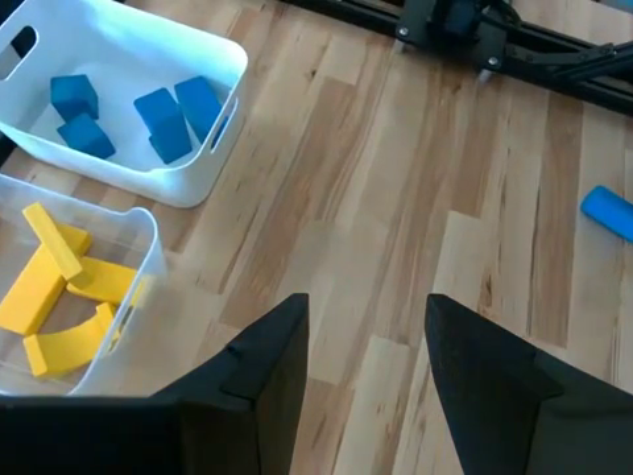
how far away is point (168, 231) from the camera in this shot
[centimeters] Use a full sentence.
From the viewpoint of this photo, point (168, 231) is 38.7 cm away.

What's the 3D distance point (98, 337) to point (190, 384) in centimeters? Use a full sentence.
The distance separating point (98, 337) and point (190, 384) is roughly 31.6 cm.

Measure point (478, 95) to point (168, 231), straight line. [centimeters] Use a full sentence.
The distance from point (478, 95) to point (168, 231) is 36.5 cm.

